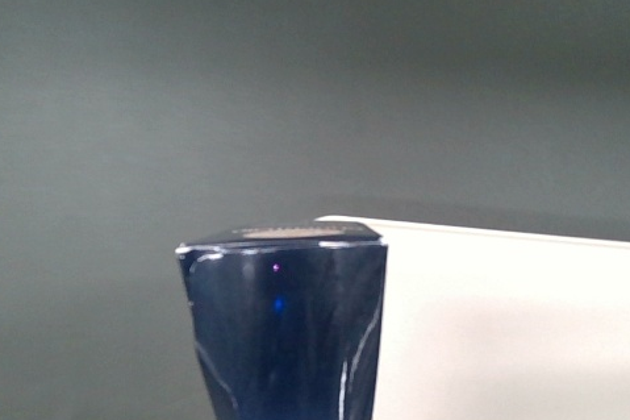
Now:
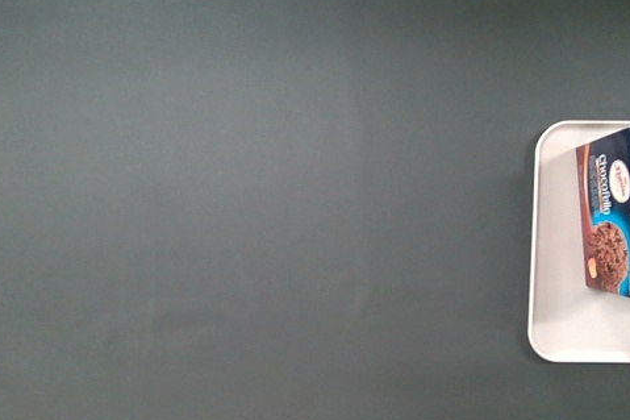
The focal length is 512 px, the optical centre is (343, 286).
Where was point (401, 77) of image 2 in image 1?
[115, 134]
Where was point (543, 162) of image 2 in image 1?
hidden
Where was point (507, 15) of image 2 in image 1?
[261, 65]
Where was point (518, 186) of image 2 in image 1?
hidden
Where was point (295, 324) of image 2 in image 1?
out of view
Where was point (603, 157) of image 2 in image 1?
hidden
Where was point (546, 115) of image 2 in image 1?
[309, 203]
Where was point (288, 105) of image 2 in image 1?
out of view
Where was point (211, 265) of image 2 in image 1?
out of view
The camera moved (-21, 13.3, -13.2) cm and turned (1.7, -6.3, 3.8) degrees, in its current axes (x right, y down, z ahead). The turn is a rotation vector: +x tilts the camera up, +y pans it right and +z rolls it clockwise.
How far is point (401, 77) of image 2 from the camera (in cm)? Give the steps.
Match in image 1: (115, 134)
Lens distortion: small
Corrected for the turn = (115, 134) rotated by (-1.7, 6.3, -3.8) degrees = (173, 169)
Shift in x = 173 − 401 = -228 px
Pixels from centre = 173 − 343 = -170 px
Depth = (focal length × move right − pixels from centre × move ahead) ÷ shift = (512 × (-21) − (-170) × (-13.2)) ÷ (-228) = (-10752 − 2244) ÷ (-228) = -12996 ÷ (-228) = 57.0 cm
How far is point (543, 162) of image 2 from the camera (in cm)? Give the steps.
Match in image 1: hidden, so can't triangulate
Estimated depth ≈ 56.0 cm
